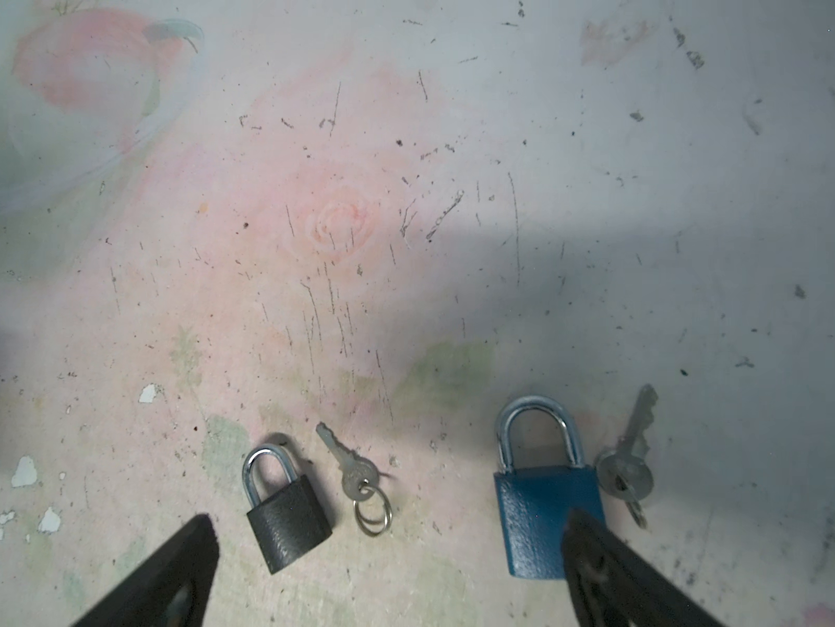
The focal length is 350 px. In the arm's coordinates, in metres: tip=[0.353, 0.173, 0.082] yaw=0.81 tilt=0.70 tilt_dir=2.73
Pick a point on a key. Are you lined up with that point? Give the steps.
Key: pixel (359, 468)
Spot straight below the gripper: (421, 476)
Error right in the picture ~ -0.028 m
Error up in the picture ~ 0.002 m
Picture right, in the arm's axes = (cos(yaw), sin(yaw)) = (cos(0.81), sin(0.81)) = (0.689, 0.724)
Picture up, in the arm's axes = (-sin(yaw), cos(yaw)) = (-0.724, 0.689)
Move = error right * picture right + error up * picture up = -0.028 * (0.689, 0.724) + 0.002 * (-0.724, 0.689) = (-0.021, -0.019) m
Goal = tip + move = (0.353, 0.173) + (-0.021, -0.019) = (0.332, 0.154) m
Length of the move = sqrt((-0.021)**2 + (-0.019)**2) = 0.028 m
Lined up (within 0.02 m)? 0.028 >= 0.02, so no
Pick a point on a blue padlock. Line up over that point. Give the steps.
Blue padlock: pixel (539, 492)
Spot straight below the gripper: (421, 476)
Error right in the picture ~ 0.047 m
Error up in the picture ~ 0.000 m
Picture right, in the arm's axes = (cos(yaw), sin(yaw)) = (cos(0.81), sin(0.81)) = (0.689, 0.724)
Picture up, in the arm's axes = (-sin(yaw), cos(yaw)) = (-0.724, 0.689)
Move = error right * picture right + error up * picture up = 0.047 * (0.689, 0.724) + 0.000 * (-0.724, 0.689) = (0.032, 0.034) m
Goal = tip + move = (0.353, 0.173) + (0.032, 0.034) = (0.385, 0.207) m
Length of the move = sqrt(0.032**2 + 0.034**2) = 0.047 m
Lined up before moving (within 0.02 m)? 0.047 >= 0.02, so no
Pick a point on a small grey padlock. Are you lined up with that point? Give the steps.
Small grey padlock: pixel (289, 523)
Spot straight below the gripper: (421, 476)
Error right in the picture ~ -0.058 m
Error up in the picture ~ -0.020 m
Picture right, in the arm's axes = (cos(yaw), sin(yaw)) = (cos(0.81), sin(0.81)) = (0.689, 0.724)
Picture up, in the arm's axes = (-sin(yaw), cos(yaw)) = (-0.724, 0.689)
Move = error right * picture right + error up * picture up = -0.058 * (0.689, 0.724) + (-0.020) * (-0.724, 0.689) = (-0.025, -0.056) m
Goal = tip + move = (0.353, 0.173) + (-0.025, -0.056) = (0.328, 0.117) m
Length of the move = sqrt((-0.025)**2 + (-0.056)**2) = 0.061 m
Lined up (within 0.02 m)? 0.061 >= 0.02, so no
